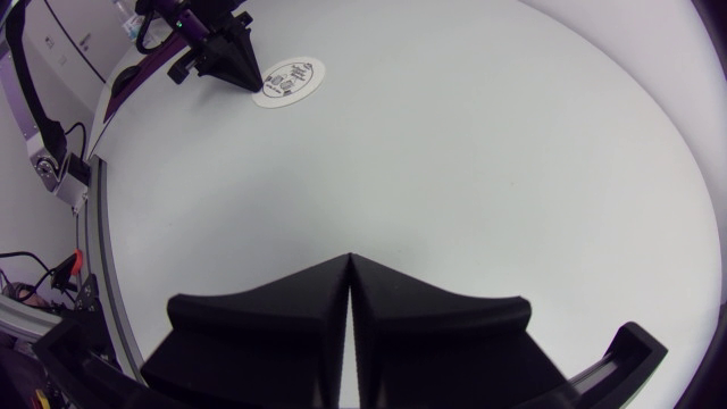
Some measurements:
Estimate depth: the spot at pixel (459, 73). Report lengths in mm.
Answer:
Approximately 268mm.
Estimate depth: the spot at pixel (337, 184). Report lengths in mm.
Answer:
Approximately 226mm.
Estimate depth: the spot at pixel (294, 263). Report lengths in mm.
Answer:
Approximately 201mm.
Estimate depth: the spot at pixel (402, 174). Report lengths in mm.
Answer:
Approximately 221mm.
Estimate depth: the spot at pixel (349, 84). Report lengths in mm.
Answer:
Approximately 282mm.
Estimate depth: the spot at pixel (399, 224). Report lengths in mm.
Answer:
Approximately 202mm.
